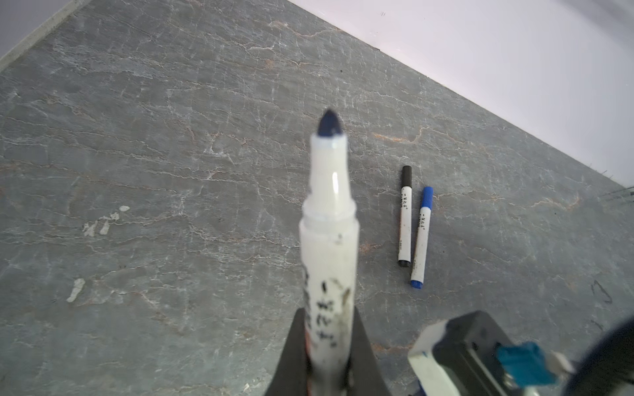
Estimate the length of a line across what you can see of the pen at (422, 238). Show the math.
True size ≈ 13.7 cm
Edges: (415, 288), (430, 187)
Size in the image = √((430 - 415)² + (288 - 187)²) = 102 px
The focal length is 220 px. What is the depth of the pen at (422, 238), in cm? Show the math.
Distance from the camera = focal length · true size / size in the image = 220 · 13.7 / 102 = 29.5 cm
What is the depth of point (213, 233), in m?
0.230
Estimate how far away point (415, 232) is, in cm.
30.7
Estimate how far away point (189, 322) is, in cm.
19.8
